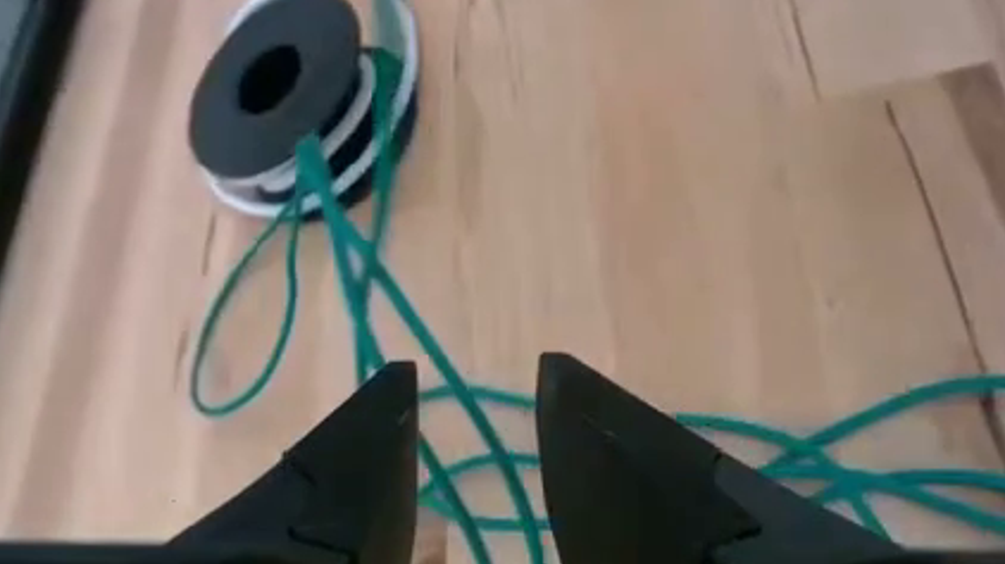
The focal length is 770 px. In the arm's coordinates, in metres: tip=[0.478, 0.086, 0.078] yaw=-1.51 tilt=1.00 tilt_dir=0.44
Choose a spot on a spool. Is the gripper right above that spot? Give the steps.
Spool: at (291, 84)
Going straight down, the gripper lands at: (645, 505)
Error right in the picture ≈ -0.082 m
Error up in the picture ≈ 0.135 m
Picture right, in the arm's axes = (cos(yaw), sin(yaw)) = (cos(-1.51), sin(-1.51)) = (0.061, -0.998)
Picture up, in the arm's axes = (-sin(yaw), cos(yaw)) = (0.998, 0.061)
Move = error right × picture right + error up × picture up = -0.082 × (0.061, -0.998) + 0.135 × (0.998, 0.061) = (0.130, 0.090) m
Goal = tip + move = (0.478, 0.086) + (0.130, 0.090) = (0.608, 0.176) m
Distance to move = √(0.130² + 0.090²) = 0.158 m
Lined up (within 0.02 m)? 0.158 ≥ 0.02, so no
